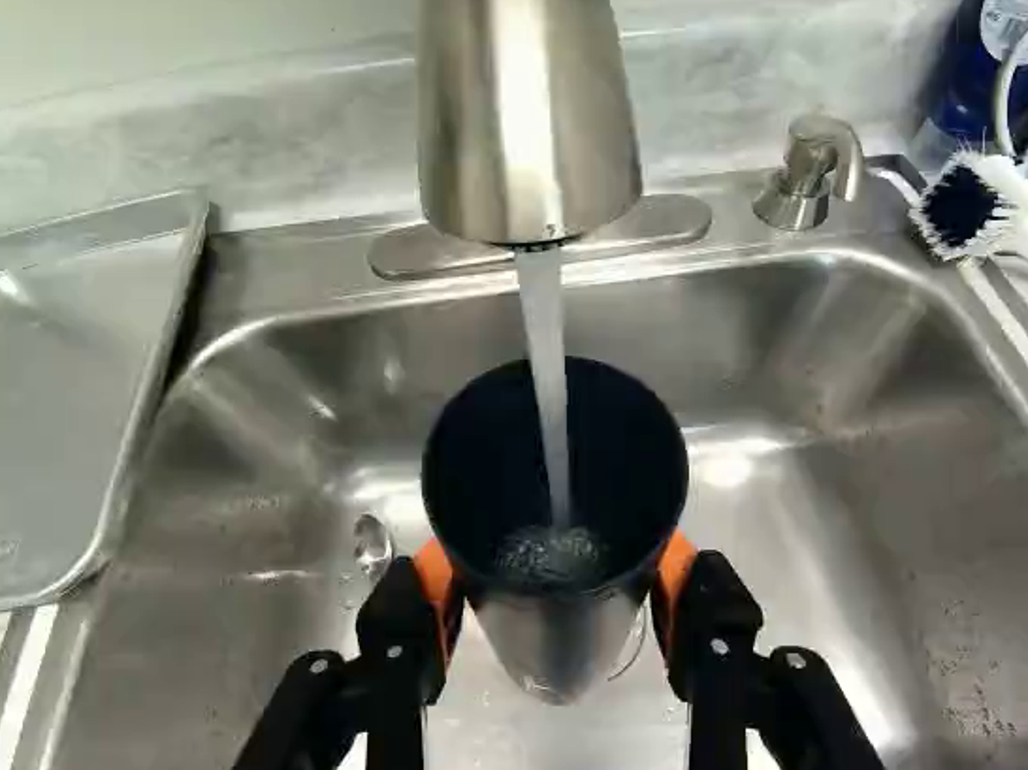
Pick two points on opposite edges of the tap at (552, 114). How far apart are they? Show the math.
True size ≈ 4.6 cm
Edge pixels: (420, 114), (631, 114)
Size in pixels = 631 - 420 = 211 px
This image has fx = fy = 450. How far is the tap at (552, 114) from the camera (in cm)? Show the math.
Depth = focal length * true size / size in pixels = 450 * 4.6 / 211 = 9.8 cm
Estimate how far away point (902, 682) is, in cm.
35.0
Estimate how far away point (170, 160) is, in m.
0.333
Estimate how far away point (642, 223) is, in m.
0.338
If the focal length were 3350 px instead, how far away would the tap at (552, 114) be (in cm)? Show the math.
Depth = focal length * true size / size in pixels = 3350 * 4.6 / 211 = 73.0 cm
